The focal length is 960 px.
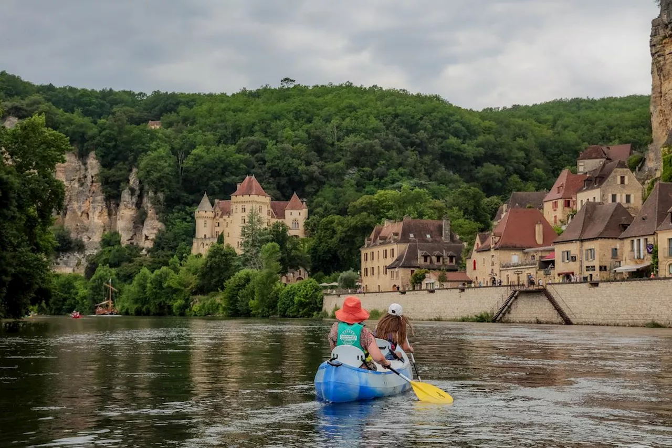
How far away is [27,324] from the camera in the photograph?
67.6 m

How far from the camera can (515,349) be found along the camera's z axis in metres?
35.7

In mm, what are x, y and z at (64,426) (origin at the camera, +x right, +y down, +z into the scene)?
(-4659, 3473, 16438)

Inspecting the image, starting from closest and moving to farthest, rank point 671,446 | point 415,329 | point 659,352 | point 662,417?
point 671,446 < point 662,417 < point 659,352 < point 415,329

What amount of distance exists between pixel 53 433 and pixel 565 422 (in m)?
8.80

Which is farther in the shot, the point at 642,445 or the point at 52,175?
the point at 52,175

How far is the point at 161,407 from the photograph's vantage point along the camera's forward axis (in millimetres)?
18922

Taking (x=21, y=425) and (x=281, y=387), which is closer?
(x=21, y=425)

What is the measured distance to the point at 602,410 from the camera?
722 inches

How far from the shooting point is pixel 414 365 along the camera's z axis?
2092 centimetres

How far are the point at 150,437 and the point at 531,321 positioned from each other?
173 feet

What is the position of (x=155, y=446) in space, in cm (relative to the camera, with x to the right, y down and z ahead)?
(-276, 339, 1462)

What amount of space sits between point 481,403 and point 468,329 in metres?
38.5

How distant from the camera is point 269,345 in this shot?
135 ft

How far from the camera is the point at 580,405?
1909 cm

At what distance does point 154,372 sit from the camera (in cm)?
2666

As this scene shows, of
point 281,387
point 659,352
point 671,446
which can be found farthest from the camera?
point 659,352

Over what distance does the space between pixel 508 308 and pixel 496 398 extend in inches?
1883

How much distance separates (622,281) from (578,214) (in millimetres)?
18208

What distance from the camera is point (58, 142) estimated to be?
212ft

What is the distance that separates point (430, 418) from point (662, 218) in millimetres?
46623

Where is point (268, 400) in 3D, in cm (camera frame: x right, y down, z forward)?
(-142, 370, 2002)

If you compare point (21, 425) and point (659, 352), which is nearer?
point (21, 425)
